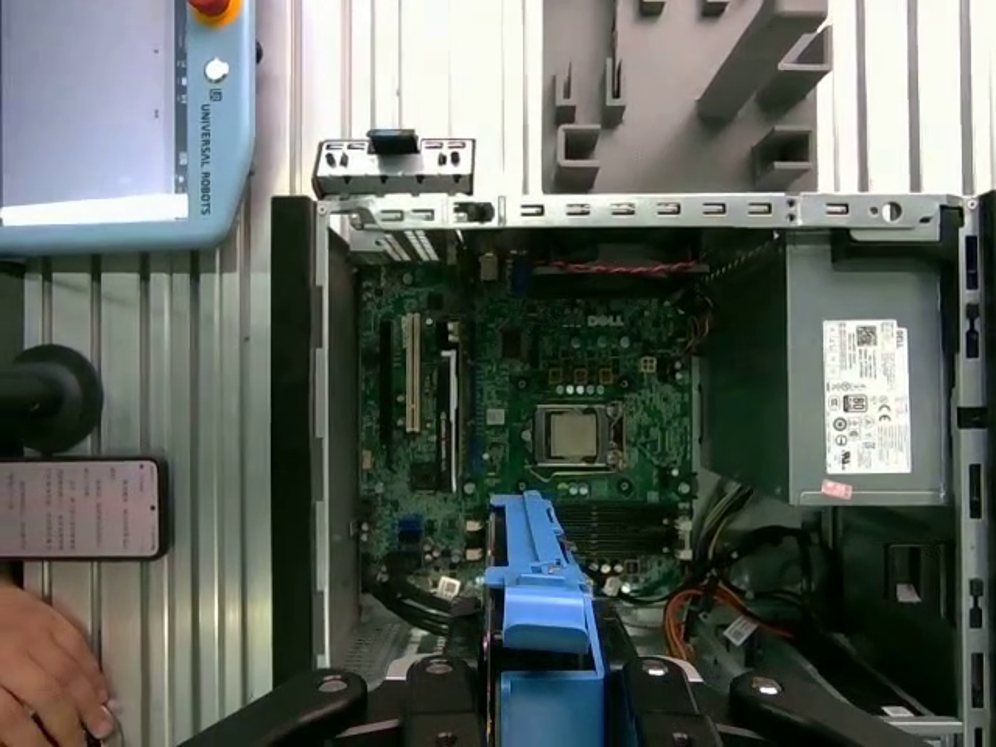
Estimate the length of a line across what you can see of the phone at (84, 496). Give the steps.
Real size ≈ 7.7 cm
Edges: (84, 458), (84, 559)
Apparent size = 559 - 458 = 101 px
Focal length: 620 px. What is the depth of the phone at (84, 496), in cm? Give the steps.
Distance from the camera = focal length · real size / apparent size = 620 · 7.7 / 101 = 47.3 cm
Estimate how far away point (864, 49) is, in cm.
46.9
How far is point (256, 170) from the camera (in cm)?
47.6
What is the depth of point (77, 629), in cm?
47.3
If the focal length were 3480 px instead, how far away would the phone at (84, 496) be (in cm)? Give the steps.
Distance from the camera = focal length · real size / apparent size = 3480 · 7.7 / 101 = 265.3 cm
